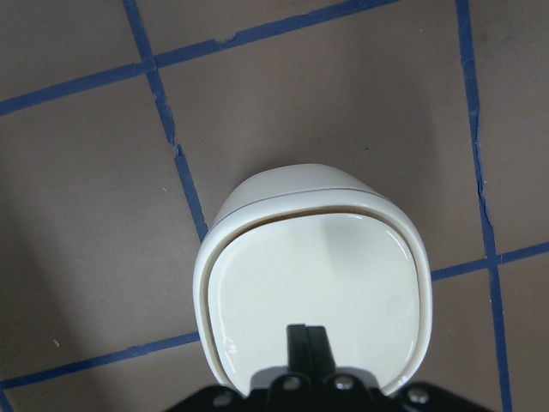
is the surface at (500, 308) further away than 200 mm from cam
(Y/N)
Y
If I'm looking through this camera, how far away is the surface at (282, 16)?
299 mm from the camera.
Estimate depth: the surface at (487, 268).
I'd say 361 mm.
distance the surface at (286, 20) and the surface at (487, 268)
Best guess: 278 mm.
How far back from the lens is the surface at (410, 31)?
I'd estimate 305 mm.
Length of the straight line joining the surface at (410, 31) and the surface at (282, 16)?
It comes to 99 mm.
please estimate depth for the surface at (286, 20)
300 mm, roughly.
